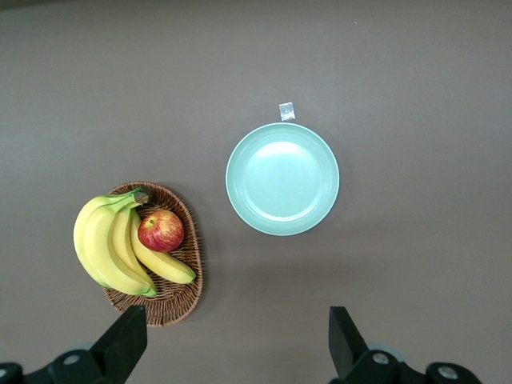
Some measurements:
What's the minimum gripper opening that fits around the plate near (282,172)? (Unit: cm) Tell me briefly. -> Just about 19.7 cm.
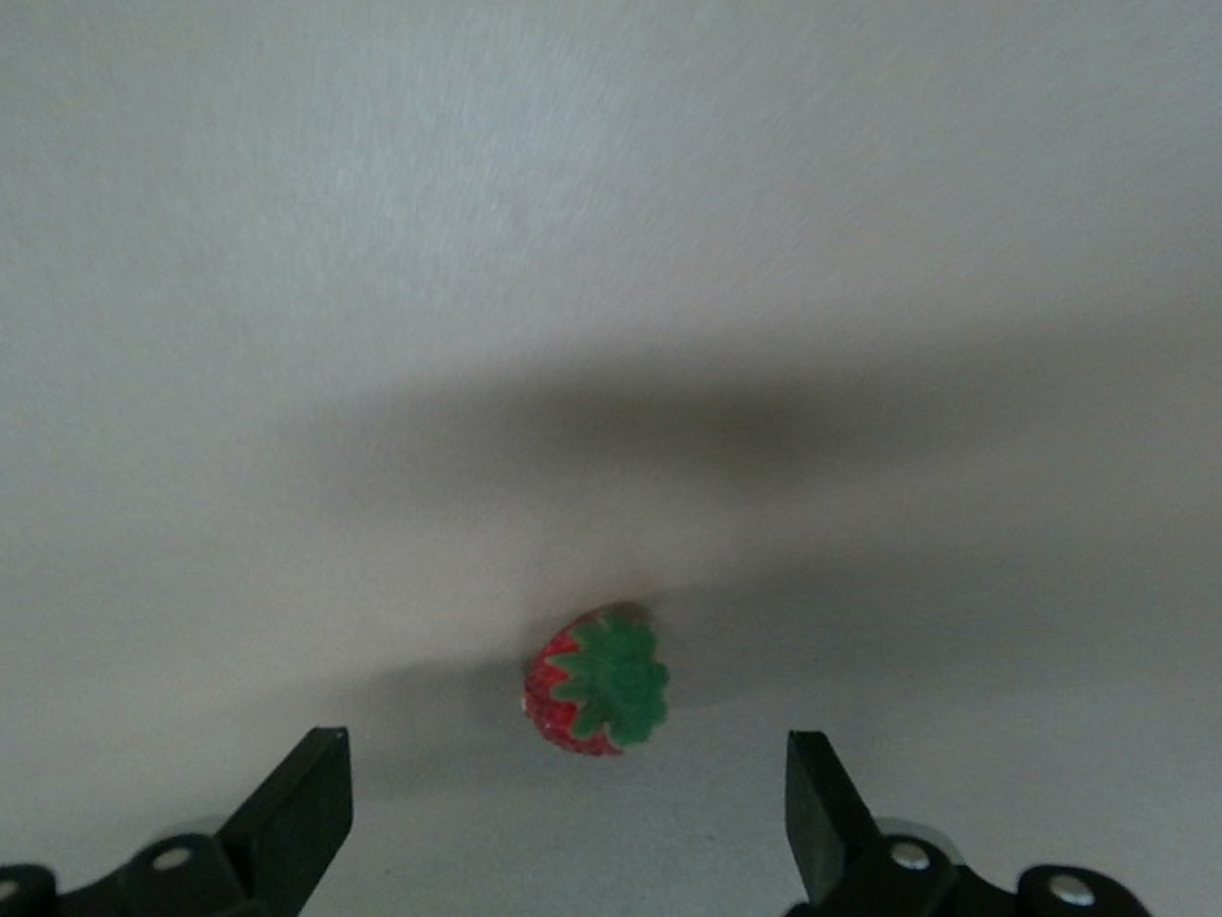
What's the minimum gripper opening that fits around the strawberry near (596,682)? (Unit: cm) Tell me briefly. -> Just about 3.2 cm.
